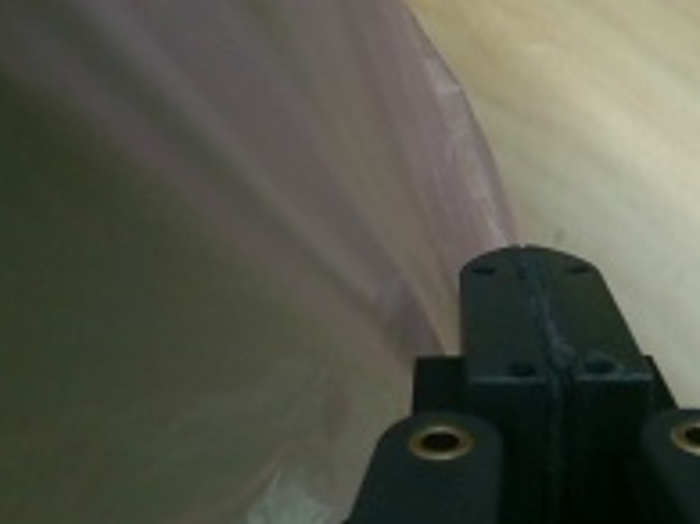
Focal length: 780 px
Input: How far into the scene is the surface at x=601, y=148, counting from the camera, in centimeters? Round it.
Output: 26 cm
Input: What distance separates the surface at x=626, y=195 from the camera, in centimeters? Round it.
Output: 25 cm
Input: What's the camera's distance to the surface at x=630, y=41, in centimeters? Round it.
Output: 29 cm
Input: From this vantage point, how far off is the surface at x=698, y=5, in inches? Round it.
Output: 11 in
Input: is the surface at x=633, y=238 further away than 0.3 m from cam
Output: no
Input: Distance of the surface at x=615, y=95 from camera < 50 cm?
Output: yes
